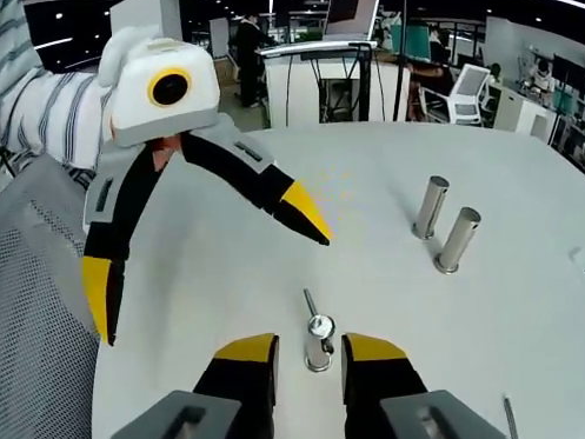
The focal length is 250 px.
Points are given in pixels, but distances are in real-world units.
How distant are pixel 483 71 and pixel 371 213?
1895mm

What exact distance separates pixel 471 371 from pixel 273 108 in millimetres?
2012

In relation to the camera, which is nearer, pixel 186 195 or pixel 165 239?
pixel 165 239

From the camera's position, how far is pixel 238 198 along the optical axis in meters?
0.306

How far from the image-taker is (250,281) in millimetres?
209

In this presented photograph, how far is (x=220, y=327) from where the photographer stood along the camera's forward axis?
0.175 meters

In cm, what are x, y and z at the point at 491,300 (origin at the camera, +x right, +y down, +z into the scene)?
(18.2, 7.3, 16.5)

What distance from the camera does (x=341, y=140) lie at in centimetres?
42.4

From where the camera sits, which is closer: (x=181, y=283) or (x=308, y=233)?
(x=308, y=233)

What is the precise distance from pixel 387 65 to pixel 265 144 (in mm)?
1668

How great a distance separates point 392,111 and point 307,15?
11.812 feet

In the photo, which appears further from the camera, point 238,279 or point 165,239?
point 165,239

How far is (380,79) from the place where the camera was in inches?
62.61

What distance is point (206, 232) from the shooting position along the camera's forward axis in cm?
26.1

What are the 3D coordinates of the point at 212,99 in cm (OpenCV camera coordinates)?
(-5.4, -8.1, 14.8)

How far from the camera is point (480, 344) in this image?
13.8 cm

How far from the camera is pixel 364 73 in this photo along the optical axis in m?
0.649
